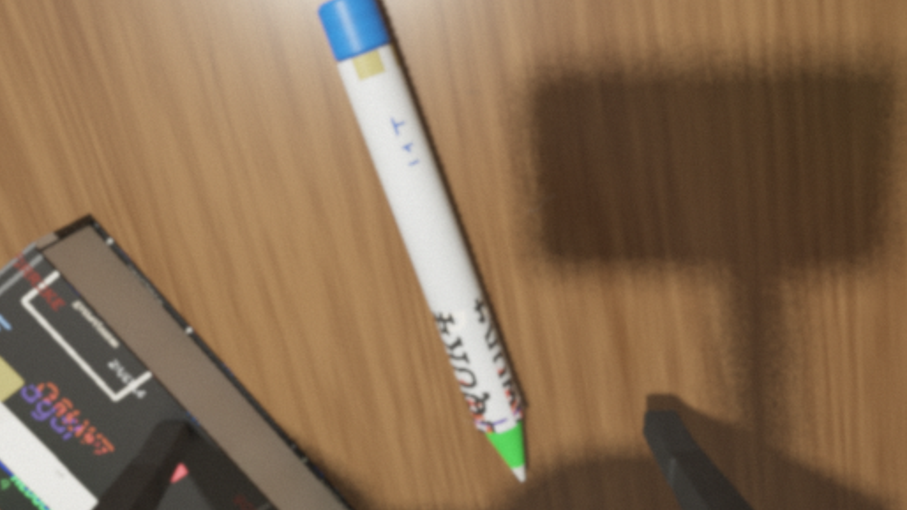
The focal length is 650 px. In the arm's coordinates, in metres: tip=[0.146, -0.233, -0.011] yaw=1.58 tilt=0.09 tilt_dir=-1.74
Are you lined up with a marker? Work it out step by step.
Marker: at (424, 216)
Spot straight below the gripper: (422, 384)
Offset right in the image ≈ 0.002 m
Offset up in the image ≈ 0.050 m
Image right, in the arm's axes = (cos(yaw), sin(yaw)) = (cos(1.58), sin(1.58)) = (-0.009, 1.000)
Image up, in the arm's axes = (-sin(yaw), cos(yaw)) = (-1.000, -0.009)
Move = offset right × image right + offset up × image up = 0.002 × (-0.009, 1.000) + 0.050 × (-1.000, -0.009) = (-0.050, 0.002) m
Goal = tip + move = (0.146, -0.233) + (-0.050, 0.002) = (0.096, -0.231) m
Length of the move = √((-0.050)² + 0.002²) = 0.050 m
Lined up (within 0.02 m)? 0.050 ≥ 0.02, so no
